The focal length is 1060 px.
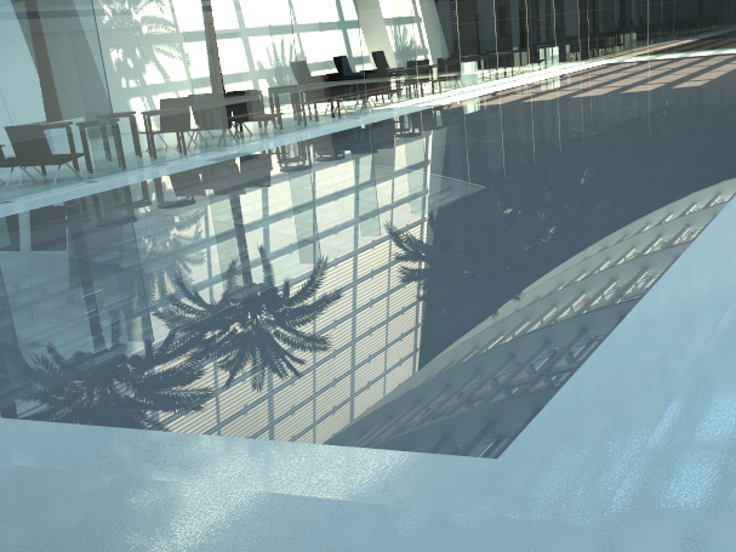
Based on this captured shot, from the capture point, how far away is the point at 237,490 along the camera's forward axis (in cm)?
403

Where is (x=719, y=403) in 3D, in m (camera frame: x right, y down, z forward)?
(1.48, 0.53, 4.38)

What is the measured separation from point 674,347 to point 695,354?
0.18 meters

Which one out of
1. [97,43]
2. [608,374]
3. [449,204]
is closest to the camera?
[608,374]

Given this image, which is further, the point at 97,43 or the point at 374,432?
the point at 97,43

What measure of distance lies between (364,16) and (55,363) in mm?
18860

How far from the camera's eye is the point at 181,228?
36.0 feet

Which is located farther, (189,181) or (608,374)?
(189,181)

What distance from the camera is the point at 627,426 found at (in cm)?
430

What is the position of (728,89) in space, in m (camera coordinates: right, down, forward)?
(7.15, -3.67, 21.38)

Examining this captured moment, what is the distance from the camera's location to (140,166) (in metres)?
17.2

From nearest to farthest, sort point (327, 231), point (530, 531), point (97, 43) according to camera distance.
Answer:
point (530, 531), point (327, 231), point (97, 43)

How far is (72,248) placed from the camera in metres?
10.5

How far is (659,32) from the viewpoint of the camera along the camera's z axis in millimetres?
38663

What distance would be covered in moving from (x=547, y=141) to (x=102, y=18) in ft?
22.6

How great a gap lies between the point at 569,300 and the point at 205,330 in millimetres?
2284

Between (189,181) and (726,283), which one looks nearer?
(726,283)

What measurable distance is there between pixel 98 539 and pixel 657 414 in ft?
7.58

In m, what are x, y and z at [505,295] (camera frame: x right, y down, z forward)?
(0.88, 0.13, 6.80)

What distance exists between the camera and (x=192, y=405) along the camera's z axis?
5260mm

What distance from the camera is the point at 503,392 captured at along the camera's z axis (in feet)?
16.2

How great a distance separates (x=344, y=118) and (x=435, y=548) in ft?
66.8

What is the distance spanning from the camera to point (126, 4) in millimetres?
17049
